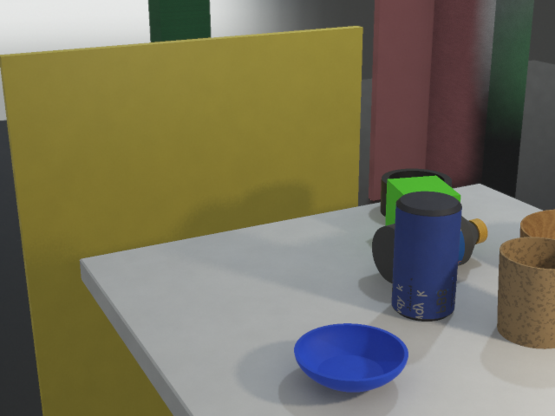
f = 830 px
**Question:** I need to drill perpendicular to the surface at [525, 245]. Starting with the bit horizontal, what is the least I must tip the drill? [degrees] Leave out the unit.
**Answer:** 2

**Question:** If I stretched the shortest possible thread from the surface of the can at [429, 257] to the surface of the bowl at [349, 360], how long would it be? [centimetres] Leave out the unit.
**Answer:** 7.9

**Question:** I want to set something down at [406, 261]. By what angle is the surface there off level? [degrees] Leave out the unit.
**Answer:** 90

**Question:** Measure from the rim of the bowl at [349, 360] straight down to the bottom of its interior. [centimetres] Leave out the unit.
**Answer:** 2.2

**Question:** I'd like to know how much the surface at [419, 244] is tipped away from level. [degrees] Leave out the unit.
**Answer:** 90

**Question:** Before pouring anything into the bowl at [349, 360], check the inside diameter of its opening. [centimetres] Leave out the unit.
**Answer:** 9.5

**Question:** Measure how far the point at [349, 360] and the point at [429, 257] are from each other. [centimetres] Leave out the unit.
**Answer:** 13.8

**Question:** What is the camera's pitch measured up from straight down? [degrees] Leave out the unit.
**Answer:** 70

